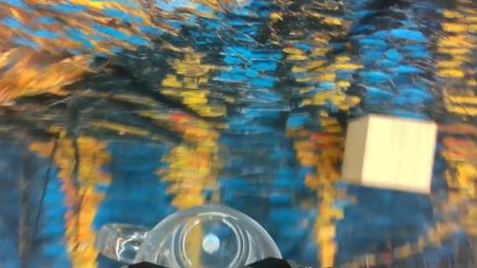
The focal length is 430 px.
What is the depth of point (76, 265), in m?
0.43
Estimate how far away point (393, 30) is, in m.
0.43
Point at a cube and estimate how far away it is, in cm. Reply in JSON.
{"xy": [391, 143], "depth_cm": 37.4}
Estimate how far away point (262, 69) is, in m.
0.43
